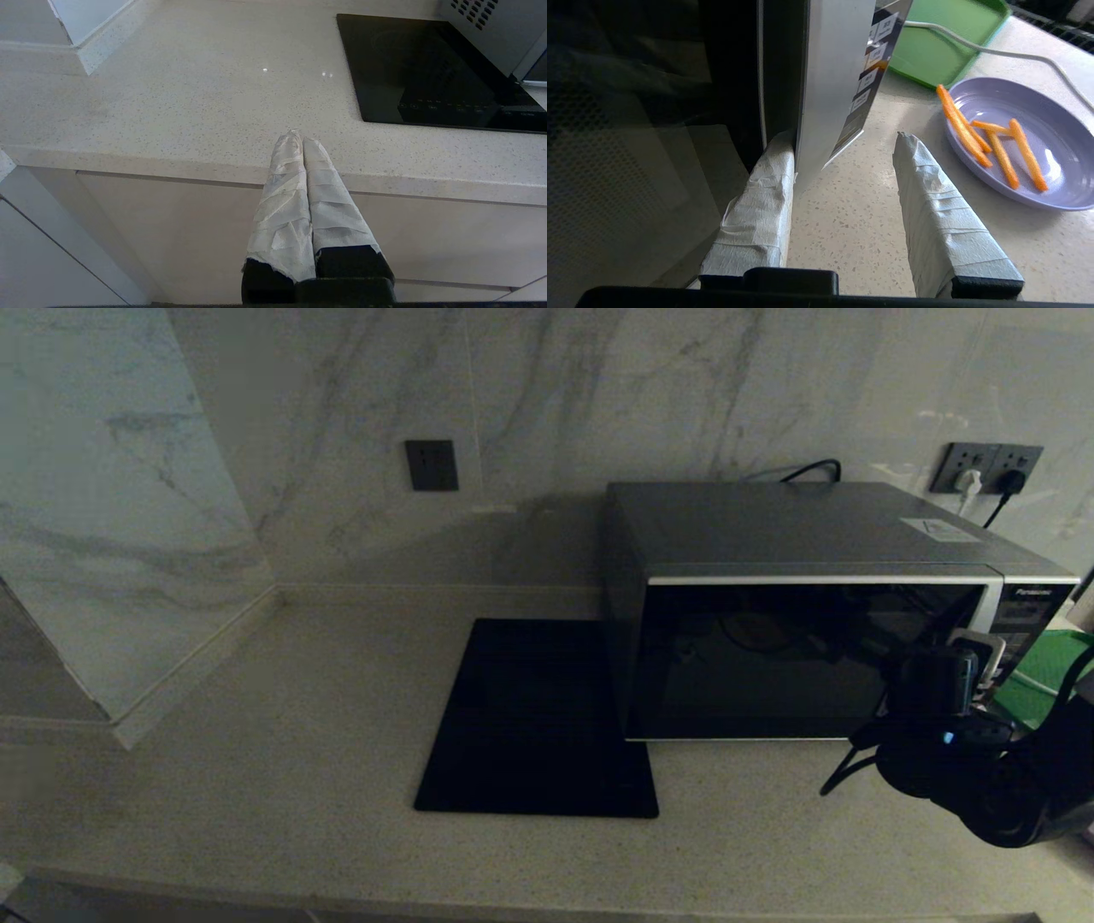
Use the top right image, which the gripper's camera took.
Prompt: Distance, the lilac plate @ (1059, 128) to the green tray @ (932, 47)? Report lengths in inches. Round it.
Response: 8 in

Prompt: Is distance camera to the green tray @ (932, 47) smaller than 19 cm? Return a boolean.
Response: false

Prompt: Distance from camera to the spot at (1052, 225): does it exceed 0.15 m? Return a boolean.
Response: true

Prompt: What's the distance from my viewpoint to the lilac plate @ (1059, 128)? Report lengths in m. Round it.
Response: 0.34 m

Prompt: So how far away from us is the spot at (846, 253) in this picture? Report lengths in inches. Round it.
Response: 8 in

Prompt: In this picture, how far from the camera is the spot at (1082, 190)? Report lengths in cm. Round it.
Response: 29 cm

